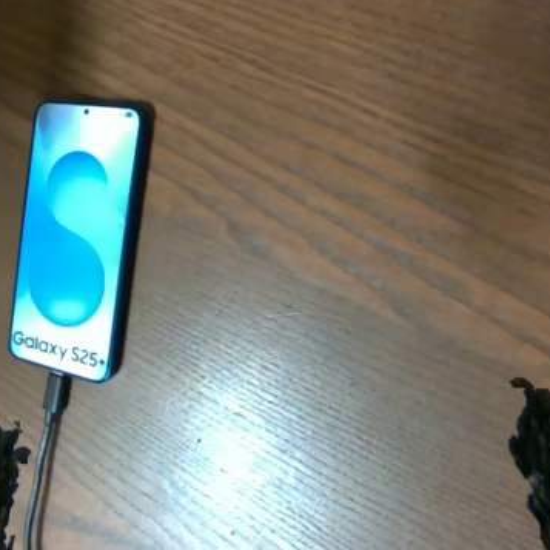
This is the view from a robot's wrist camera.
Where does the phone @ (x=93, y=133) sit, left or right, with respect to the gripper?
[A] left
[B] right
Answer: [A] left
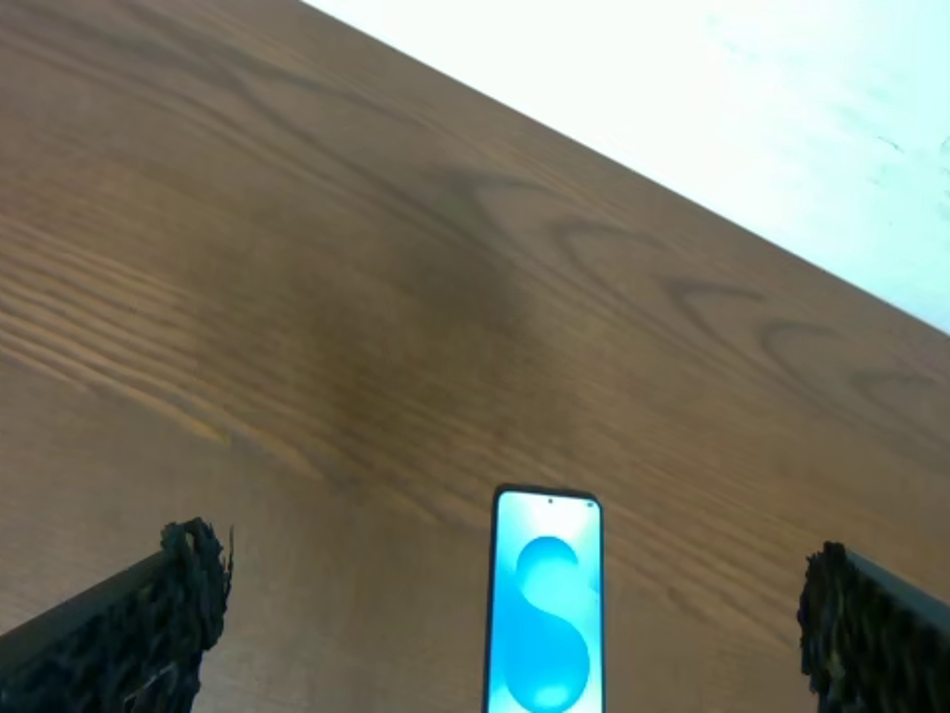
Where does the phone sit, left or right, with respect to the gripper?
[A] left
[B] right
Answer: [B] right
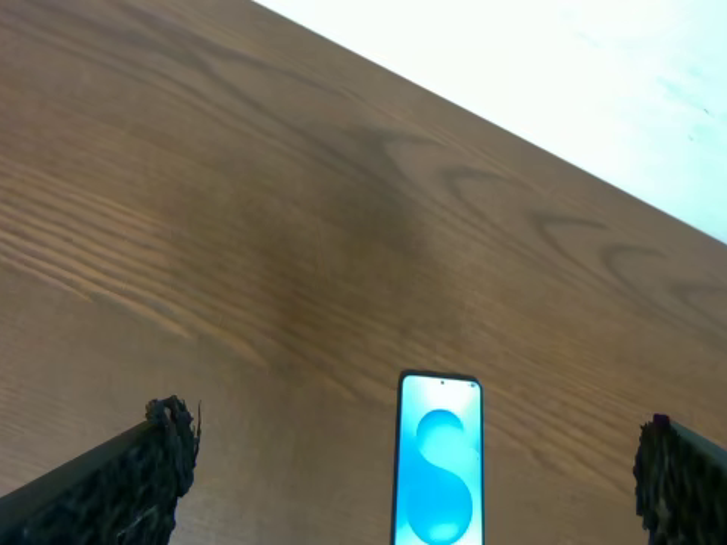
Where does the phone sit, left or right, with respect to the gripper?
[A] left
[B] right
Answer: [B] right
